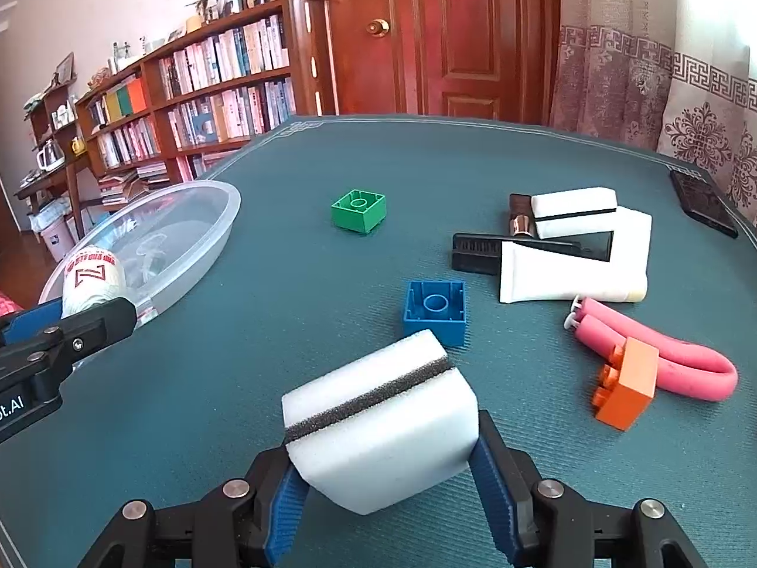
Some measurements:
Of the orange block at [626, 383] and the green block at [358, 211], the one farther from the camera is the green block.
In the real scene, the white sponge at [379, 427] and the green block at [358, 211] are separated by 21 centimetres, point to point.
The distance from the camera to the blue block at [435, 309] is 19 centimetres.
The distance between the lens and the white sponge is 8 centimetres.
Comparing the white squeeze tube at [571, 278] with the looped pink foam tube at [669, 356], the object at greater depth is the white squeeze tube.
